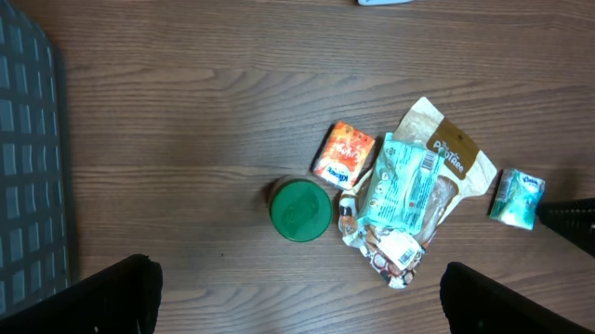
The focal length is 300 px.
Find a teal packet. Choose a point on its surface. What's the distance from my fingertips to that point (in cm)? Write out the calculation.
Where the fingertips would meet: at (295, 274), depth ≈ 9.5 cm
Teal packet: at (522, 188), depth ≈ 41.1 cm
Ahead = object depth - fingertip depth = 41.1 - 9.5 = 31.6 cm
Right of the fingertips ≈ 30.8 cm
Down from the fingertips ≈ -0.5 cm
Straight-line distance = sqrt(ahead^2 + right^2 + down^2) = sqrt(31.6^2 + 30.8^2 + (-0.5)^2) = 44.1 cm
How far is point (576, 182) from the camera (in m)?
0.456
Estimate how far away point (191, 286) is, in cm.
39.0
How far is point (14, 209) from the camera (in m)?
0.250
